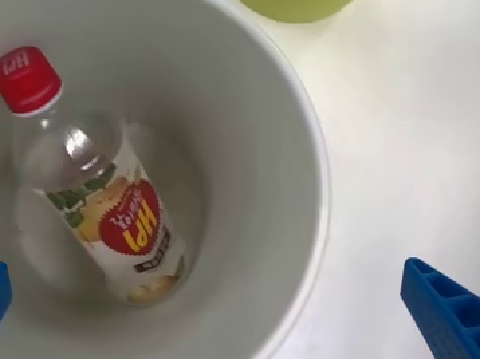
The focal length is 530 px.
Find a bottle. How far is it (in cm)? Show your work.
Pixel: (94, 178)
Opposite edges: (49, 204), (127, 140)
Span in the image = sqrt((127 - 49)**2 + (204 - 140)**2) = 101 px
Physical span ~ 5.7 cm
Distance = focal length * physical span / span in the image = 530 * 5.7 / 101 = 29.9 cm
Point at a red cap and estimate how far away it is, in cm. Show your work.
Pixel: (24, 79)
Opposite edges: (8, 54), (43, 106)
Span in the image = sqrt((43 - 8)**2 + (106 - 54)**2) = 63 px
Physical span ~ 3.3 cm
Distance = focal length * physical span / span in the image = 530 * 3.3 / 63 = 27.8 cm
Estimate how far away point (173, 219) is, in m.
0.45
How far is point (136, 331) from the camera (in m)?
0.34
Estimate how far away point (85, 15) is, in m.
0.28
